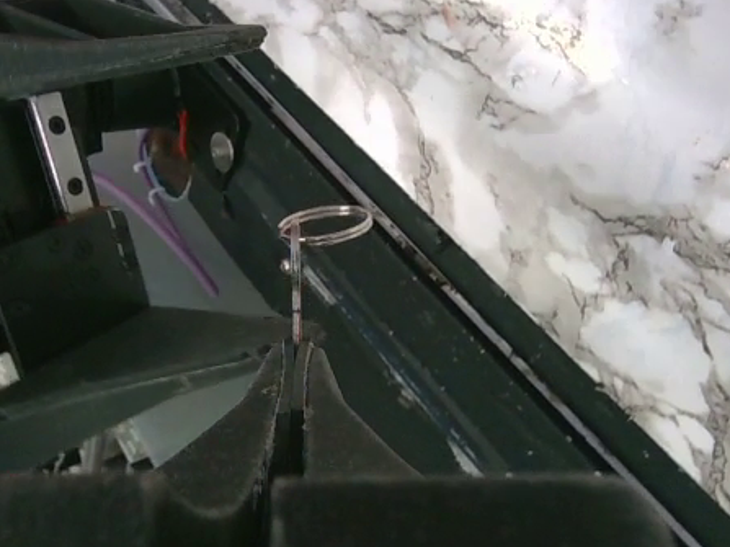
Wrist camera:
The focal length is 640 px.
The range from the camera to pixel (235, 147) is 0.458 metres.
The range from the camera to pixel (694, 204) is 0.249 metres.
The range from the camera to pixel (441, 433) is 0.378 metres.
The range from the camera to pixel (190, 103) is 0.489 metres.
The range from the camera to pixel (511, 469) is 0.350 metres.
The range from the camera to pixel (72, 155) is 0.202 metres.
